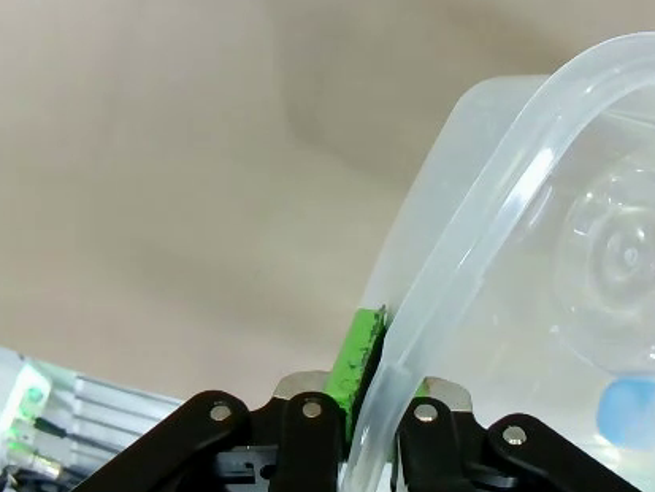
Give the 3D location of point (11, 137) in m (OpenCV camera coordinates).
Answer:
(-0.178, -0.058, 0.286)

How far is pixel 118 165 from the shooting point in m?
0.300

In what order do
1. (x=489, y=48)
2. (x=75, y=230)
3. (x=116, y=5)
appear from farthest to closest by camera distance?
(x=75, y=230) → (x=489, y=48) → (x=116, y=5)

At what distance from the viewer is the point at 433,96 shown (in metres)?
0.296

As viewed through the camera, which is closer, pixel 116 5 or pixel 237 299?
pixel 116 5

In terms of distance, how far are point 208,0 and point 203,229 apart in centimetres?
12.6

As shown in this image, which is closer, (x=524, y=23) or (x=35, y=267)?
(x=524, y=23)

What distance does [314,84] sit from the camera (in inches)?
11.36

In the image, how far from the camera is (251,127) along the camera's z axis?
297mm

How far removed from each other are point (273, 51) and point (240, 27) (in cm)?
2.1

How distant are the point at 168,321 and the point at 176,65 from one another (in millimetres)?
157

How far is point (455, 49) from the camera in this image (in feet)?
0.934

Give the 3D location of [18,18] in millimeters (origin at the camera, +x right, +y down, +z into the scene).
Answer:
(-165, -117, 257)

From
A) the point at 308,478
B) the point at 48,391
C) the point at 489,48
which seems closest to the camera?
the point at 308,478

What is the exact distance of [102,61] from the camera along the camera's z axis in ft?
0.895

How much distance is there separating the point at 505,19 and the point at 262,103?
0.448ft

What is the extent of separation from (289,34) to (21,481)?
0.605m

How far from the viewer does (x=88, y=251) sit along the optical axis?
0.322 m

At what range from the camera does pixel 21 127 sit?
0.284 m

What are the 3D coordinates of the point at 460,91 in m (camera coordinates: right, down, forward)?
(0.072, -0.083, 0.295)

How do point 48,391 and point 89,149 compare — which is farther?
point 48,391

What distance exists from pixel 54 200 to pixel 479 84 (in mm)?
247

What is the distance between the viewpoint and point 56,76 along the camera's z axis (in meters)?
0.274
